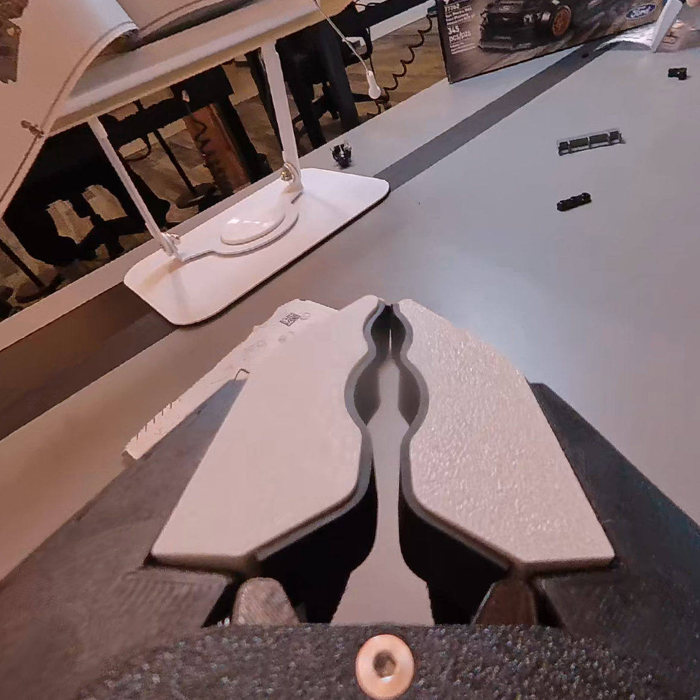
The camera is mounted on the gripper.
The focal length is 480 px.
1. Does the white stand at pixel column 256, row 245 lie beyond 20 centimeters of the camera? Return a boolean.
true
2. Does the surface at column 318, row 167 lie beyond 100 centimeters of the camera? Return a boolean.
false
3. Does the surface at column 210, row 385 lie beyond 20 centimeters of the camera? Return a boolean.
true
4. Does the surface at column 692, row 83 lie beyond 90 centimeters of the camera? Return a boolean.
false
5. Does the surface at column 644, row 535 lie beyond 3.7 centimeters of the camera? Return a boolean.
true
